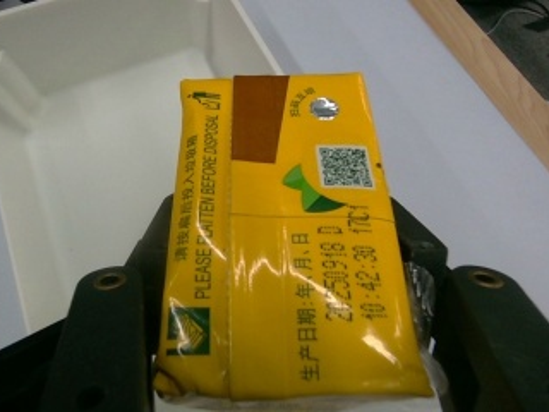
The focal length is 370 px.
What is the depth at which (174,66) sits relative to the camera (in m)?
0.331

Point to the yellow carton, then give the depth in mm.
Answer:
(287, 241), 74 mm

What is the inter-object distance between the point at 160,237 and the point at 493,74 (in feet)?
1.344

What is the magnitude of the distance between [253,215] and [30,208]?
256 mm

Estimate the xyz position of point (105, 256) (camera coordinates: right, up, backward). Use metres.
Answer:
(-0.123, -0.037, -0.264)

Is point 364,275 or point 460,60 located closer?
point 364,275

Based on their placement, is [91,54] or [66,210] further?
[91,54]

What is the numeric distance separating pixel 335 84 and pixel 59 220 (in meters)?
0.254

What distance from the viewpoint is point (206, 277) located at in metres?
0.071

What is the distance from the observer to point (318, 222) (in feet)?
0.251

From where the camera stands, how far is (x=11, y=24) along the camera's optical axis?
250 mm

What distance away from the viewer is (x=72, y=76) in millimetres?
305

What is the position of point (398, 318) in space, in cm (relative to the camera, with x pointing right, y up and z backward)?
(2.3, -2.0, -6.9)

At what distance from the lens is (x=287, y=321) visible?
0.068m

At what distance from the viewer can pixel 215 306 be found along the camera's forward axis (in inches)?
2.71

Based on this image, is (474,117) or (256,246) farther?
(474,117)

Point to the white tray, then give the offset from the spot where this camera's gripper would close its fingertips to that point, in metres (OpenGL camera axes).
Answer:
[66,172], offset (-0.168, 0.033, -0.174)

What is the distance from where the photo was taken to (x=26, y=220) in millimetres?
256

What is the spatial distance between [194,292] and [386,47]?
0.359m
